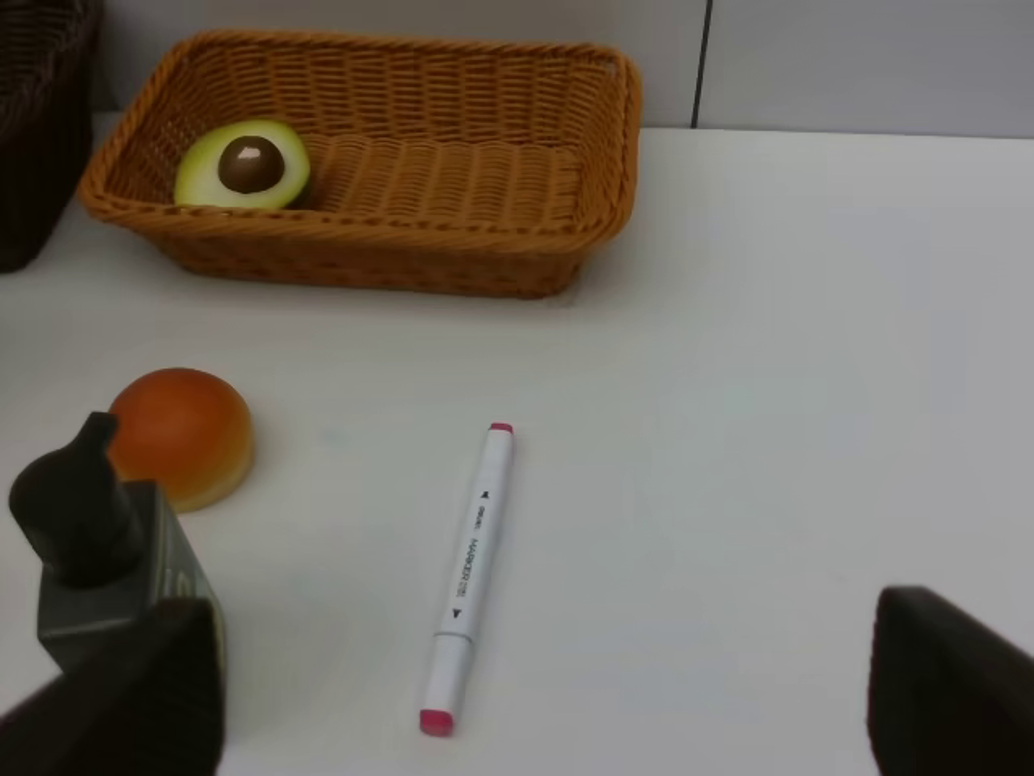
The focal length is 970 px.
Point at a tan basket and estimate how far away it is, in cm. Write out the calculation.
Position in the image: (420, 241)
Edge pixels: (94, 151), (637, 174)
Span in pixels = sqrt((637 - 94)^2 + (174 - 151)^2) = 543 px
Physical span ≈ 29.9 cm
Depth = focal length * physical span / span in pixels = 970 * 29.9 / 543 = 53.4 cm
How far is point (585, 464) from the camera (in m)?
0.476
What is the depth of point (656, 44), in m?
0.625
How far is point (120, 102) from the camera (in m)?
0.696
